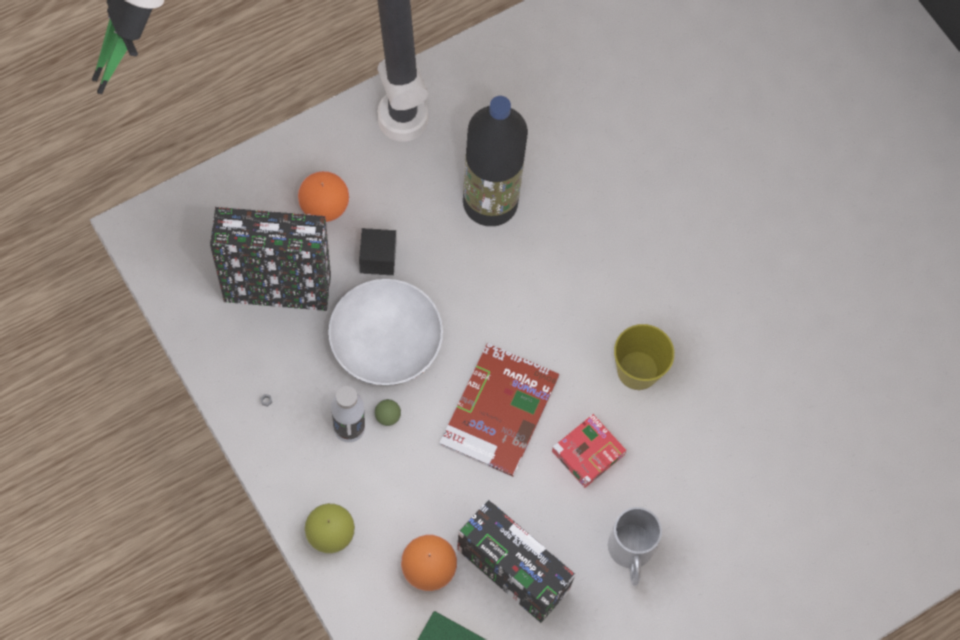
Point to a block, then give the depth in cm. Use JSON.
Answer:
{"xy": [377, 251], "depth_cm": 269.1}

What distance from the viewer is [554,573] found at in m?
2.463

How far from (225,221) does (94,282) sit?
0.966 m

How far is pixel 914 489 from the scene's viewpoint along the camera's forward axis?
2.638 metres

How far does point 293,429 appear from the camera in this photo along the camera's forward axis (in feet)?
8.644

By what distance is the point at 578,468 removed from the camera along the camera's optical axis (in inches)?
102.43

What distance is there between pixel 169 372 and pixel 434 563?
3.378ft

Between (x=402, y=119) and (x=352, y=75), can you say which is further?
(x=352, y=75)

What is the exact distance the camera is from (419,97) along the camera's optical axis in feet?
8.906

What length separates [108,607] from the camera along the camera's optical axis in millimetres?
3174

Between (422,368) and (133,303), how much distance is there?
3.131 feet

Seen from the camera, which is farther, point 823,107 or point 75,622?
point 75,622

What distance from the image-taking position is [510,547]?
2.475 m

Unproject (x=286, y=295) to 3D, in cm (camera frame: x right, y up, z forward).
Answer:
(-29.0, 3.7, 266.2)

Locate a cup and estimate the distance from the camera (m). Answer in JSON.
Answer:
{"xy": [643, 355], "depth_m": 2.697}

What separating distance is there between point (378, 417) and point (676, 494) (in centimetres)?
45.5

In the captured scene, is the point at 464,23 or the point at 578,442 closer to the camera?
the point at 578,442

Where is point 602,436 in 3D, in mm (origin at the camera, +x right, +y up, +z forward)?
(181, -172, 2622)

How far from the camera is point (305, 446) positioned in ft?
8.614
